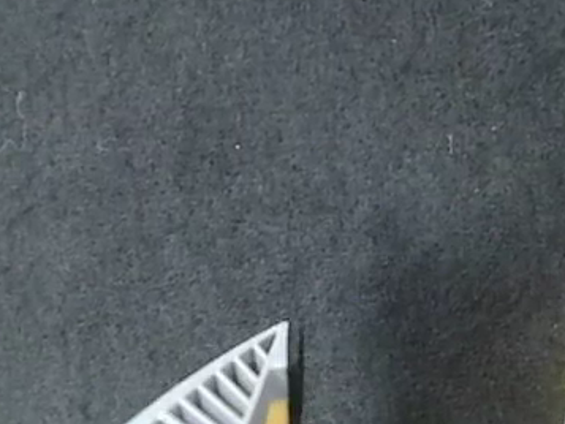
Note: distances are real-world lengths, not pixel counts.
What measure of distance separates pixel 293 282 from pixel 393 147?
1.39 inches

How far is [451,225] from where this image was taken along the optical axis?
0.478 feet

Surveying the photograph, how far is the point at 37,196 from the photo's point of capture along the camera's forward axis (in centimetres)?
16.8

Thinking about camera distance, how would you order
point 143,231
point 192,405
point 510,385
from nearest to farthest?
1. point 192,405
2. point 510,385
3. point 143,231

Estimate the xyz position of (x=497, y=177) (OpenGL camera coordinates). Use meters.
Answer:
(0.044, 0.007, -0.145)

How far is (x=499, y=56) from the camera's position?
0.148m

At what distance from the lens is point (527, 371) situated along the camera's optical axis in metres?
0.139

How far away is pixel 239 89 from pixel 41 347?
0.235ft

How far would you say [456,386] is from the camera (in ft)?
0.465

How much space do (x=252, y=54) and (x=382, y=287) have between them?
0.192 feet

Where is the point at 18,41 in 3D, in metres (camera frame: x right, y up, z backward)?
(-0.061, 0.039, -0.173)

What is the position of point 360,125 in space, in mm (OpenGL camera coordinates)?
(17, 18, -153)

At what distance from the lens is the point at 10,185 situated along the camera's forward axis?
0.556 feet

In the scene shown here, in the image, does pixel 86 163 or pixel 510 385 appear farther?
pixel 86 163

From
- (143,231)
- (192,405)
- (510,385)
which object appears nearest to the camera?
(192,405)

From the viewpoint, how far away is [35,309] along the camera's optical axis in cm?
16.4

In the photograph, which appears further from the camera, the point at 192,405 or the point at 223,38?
the point at 223,38

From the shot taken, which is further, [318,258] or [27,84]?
[27,84]

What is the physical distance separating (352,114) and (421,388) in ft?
0.193

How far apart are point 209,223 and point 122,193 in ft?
0.070

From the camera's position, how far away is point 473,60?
5.87 inches

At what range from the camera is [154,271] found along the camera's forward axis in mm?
159
